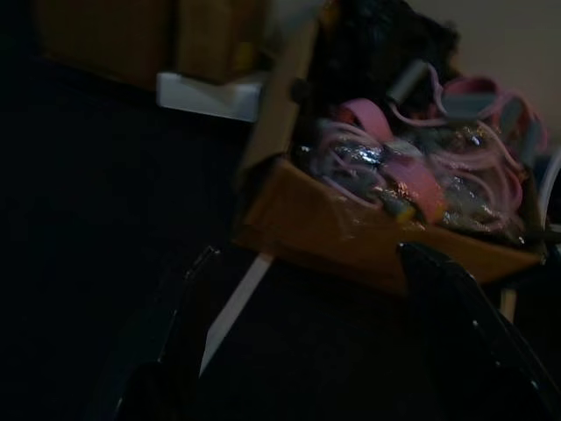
<question>From where this photo was taken, how far away is pixel (175, 296)? Answer in a sentence.</question>
<answer>Pixel (175, 296) is at a depth of 7.7 centimetres.</answer>
<question>From where this photo was taken, how far away is pixel (483, 329)? Answer in a sentence.</question>
<answer>Pixel (483, 329) is at a depth of 7.1 centimetres.</answer>
<question>From where this photo was taken, how far away is pixel (170, 342)? Answer in a sentence.</question>
<answer>Pixel (170, 342) is at a depth of 6.7 centimetres.</answer>
<question>From where this photo was taken, how far away is pixel (163, 361)? Answer in a sentence.</question>
<answer>Pixel (163, 361) is at a depth of 6.4 centimetres.</answer>
<question>From where this photo was taken, how far away is pixel (415, 271)? Answer in a sentence.</question>
<answer>Pixel (415, 271) is at a depth of 8.3 centimetres.</answer>
<question>From where this photo was taken, how far away is pixel (186, 282)? Answer in a sentence.</question>
<answer>Pixel (186, 282) is at a depth of 8.1 centimetres.</answer>
<question>What's the as-the-crow-flies distance from pixel (175, 296) to pixel (483, 329)? Answer in a sentence.</question>
<answer>Taking depth into account, pixel (175, 296) and pixel (483, 329) are 6.4 centimetres apart.</answer>
<question>Need depth of pixel (434, 271) from the camera. Answer in a sentence.</question>
<answer>From the look of it, pixel (434, 271) is 8.5 centimetres from the camera.</answer>
